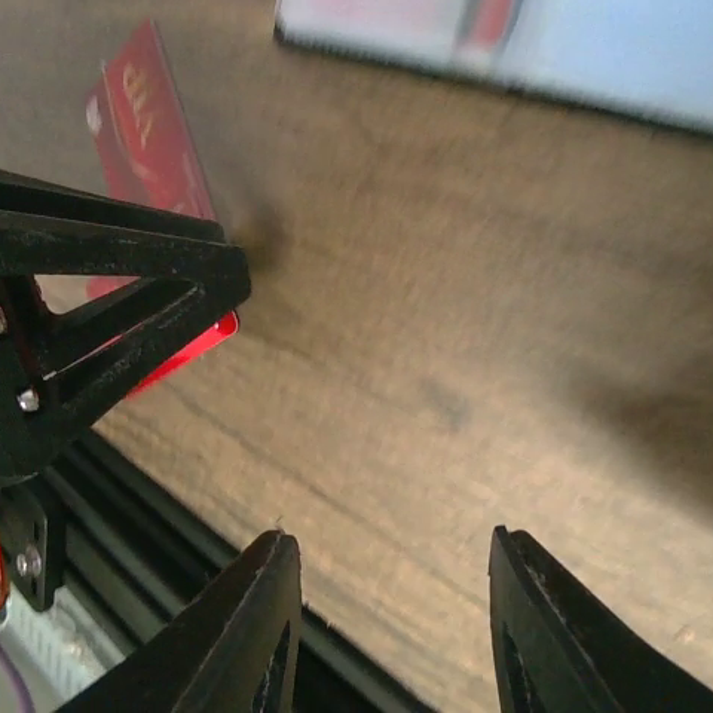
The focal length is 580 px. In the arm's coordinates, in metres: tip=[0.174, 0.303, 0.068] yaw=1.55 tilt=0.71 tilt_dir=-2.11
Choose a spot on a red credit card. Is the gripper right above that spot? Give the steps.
Red credit card: at (135, 115)
Spot straight below the gripper: (530, 480)
Error right in the picture ≈ -0.152 m
Error up in the picture ≈ 0.110 m
Picture right, in the arm's axes = (cos(yaw), sin(yaw)) = (cos(1.55), sin(1.55)) = (0.021, 1.000)
Picture up, in the arm's axes = (-sin(yaw), cos(yaw)) = (-1.000, 0.021)
Move = error right × picture right + error up × picture up = -0.152 × (0.021, 1.000) + 0.110 × (-1.000, 0.021) = (-0.113, -0.150) m
New position = tip + move = (0.174, 0.303) + (-0.113, -0.150) = (0.061, 0.153) m
Length of the move = √((-0.113)² + (-0.150)²) = 0.188 m
Lined up (within 0.02 m)? 0.188 ≥ 0.02, so no
